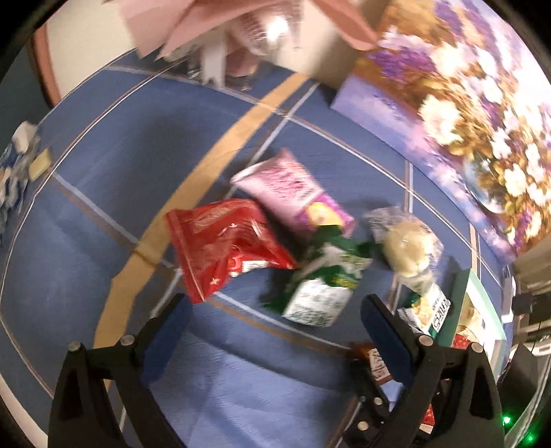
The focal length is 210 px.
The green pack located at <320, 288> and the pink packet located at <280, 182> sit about 84 mm from each other.
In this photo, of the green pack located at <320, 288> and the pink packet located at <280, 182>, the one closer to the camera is the green pack.
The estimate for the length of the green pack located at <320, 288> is 70 mm.
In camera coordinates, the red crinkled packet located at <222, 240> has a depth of 123 mm.
